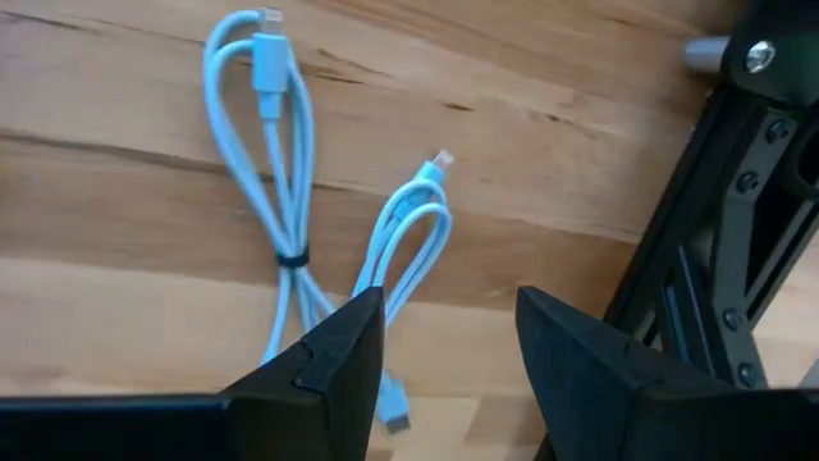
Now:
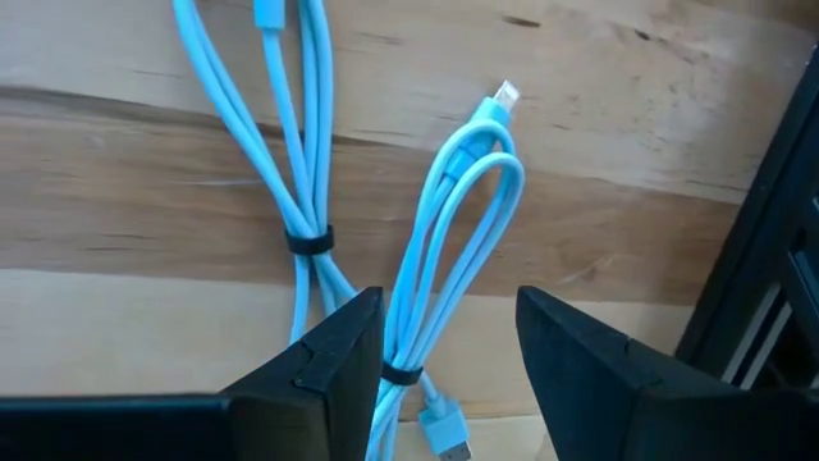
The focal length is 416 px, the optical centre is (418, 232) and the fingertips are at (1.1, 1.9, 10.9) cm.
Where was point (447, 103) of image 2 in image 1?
[399, 163]
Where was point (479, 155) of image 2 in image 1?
[418, 204]
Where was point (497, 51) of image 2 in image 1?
[437, 129]
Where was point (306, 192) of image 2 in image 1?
[290, 224]
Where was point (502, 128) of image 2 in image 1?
[436, 185]
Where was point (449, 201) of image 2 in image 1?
[394, 236]
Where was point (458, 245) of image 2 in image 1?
[403, 265]
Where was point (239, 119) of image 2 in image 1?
[244, 171]
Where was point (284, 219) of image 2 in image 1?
[273, 242]
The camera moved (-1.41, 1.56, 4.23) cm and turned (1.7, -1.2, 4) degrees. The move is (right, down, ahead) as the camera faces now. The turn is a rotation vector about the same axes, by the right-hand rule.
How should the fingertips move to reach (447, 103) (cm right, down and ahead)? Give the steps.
Same point in image 1: (399, 163)
Lens distortion: small
Corrected for the turn = (399, 163) rotated by (-1.7, 1.2, -4) degrees = (403, 177)
Shift in y = 177 - 103 = 74 px
Pixels from centre = 177 - 232 = -55 px
Depth = (focal length · move down - pixels from centre · move ahead) / shift = (416 · 1.56 - (-55) · 4.23) / 74 = (648.96 - (-232.65)) / 74 = 881.61 / 74 = 11.9 cm
Right of the camera = (x - centre x) · depth / focal length = (447 - 418) · 11.9 / 416 = 0.8 cm
Down from the camera = (y - centre y) · depth / focal length = (103 - 232) · 11.9 / 416 = -3.7 cm
From the fingertips = (right, down, depth) - fingertips = (0.8, -3.7, 11.9) - (1.1, 1.9, 10.9) = (-0.3, -5.6, 1.0) cm
Between the fingers? no
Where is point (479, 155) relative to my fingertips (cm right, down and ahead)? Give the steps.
Same point in image 1: (418, 204)
Lens distortion: small
Corrected for the turn = (418, 204) rotated by (-1.7, 1.2, -4) degrees = (425, 216)
Shift in y = 216 - 155 = 61 px
Pixels from centre = 216 - 232 = -16 px
Depth = (focal length · move down - pixels from centre · move ahead) / shift = (416 · 1.56 - (-16) · 4.23) / 61 = (648.96 - (-67.68)) / 61 = 716.64 / 61 = 11.7 cm
Right of the camera = (x - centre x) · depth / focal length = (479 - 418) · 11.7 / 416 = 1.7 cm
Down from the camera = (y - centre y) · depth / focal length = (155 - 232) · 11.7 / 416 = -2.2 cm
From the fingertips = (right, down, depth) - fingertips = (1.7, -2.2, 11.7) - (1.1, 1.9, 10.9) = (0.6, -4.1, 0.8) cm
Between the fingers? no
